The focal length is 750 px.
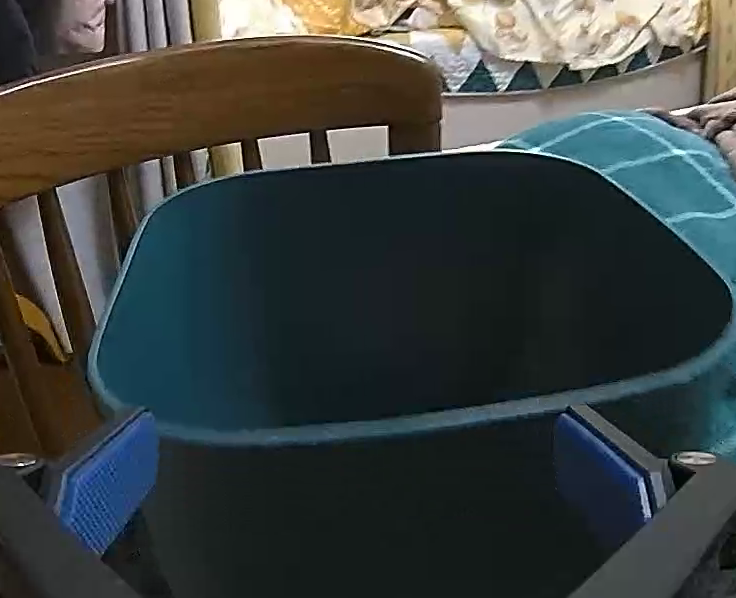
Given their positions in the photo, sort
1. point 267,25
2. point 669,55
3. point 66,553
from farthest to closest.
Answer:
point 669,55 → point 267,25 → point 66,553

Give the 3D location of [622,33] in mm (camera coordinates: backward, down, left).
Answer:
(-1850, -704, -688)

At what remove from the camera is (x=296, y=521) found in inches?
8.25

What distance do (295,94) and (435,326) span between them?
8.65 inches

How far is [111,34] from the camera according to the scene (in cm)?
119.3

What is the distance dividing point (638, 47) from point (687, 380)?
1927 mm

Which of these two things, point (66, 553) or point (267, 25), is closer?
point (66, 553)

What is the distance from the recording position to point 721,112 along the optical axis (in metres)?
0.82

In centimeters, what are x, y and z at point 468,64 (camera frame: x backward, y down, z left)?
(-169.1, -54.6, -23.7)

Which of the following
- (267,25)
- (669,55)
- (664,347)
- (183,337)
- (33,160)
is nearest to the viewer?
(664,347)

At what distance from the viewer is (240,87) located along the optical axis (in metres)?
0.53

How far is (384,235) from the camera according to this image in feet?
1.33

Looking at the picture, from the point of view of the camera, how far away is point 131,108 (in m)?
0.49

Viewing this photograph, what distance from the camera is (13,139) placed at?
44.6 centimetres

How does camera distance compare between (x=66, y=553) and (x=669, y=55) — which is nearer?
(x=66, y=553)

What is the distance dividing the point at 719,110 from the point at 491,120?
0.99 metres

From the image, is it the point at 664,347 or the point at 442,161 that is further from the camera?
the point at 442,161

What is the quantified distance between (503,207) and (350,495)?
22.9 cm

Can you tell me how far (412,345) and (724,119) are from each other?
0.60m

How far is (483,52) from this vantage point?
1.69 meters

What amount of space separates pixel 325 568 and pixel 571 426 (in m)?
0.12

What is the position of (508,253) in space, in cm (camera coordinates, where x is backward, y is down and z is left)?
(-40.4, -2.4, -7.6)

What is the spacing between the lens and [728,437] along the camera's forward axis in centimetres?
46.2
